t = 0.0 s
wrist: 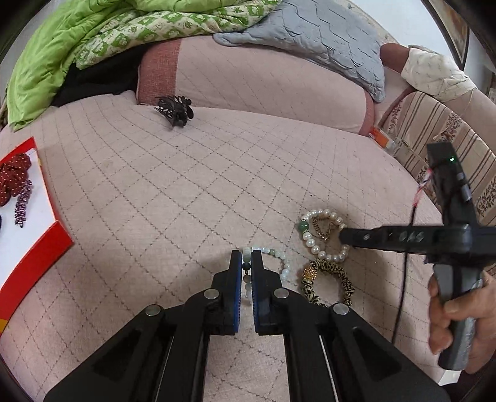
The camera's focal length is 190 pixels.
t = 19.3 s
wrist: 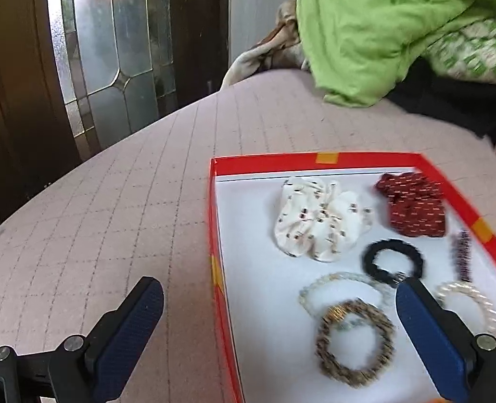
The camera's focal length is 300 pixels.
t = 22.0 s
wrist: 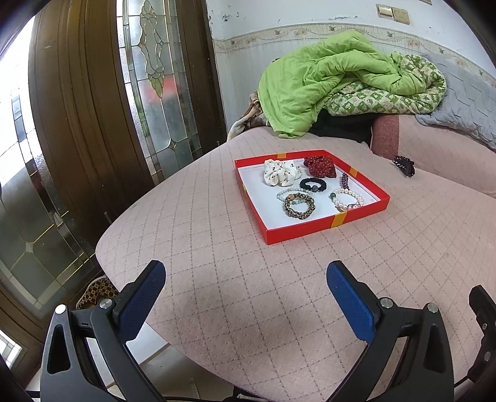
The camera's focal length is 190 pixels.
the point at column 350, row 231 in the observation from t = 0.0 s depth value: 18.5 centimetres
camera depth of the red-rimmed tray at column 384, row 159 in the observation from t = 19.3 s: 32.4 centimetres
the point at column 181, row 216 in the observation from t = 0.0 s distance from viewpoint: 17.3 centimetres
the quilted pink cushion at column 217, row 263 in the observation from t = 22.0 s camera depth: 25.7 centimetres
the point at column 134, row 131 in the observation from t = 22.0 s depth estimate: 66.6 centimetres
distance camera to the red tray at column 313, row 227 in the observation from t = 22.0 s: 27.5 centimetres
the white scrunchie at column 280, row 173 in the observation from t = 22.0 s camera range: 37.3 centimetres
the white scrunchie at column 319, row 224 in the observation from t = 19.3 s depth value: 21.1 centimetres
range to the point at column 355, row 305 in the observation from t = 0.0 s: 15.1 centimetres
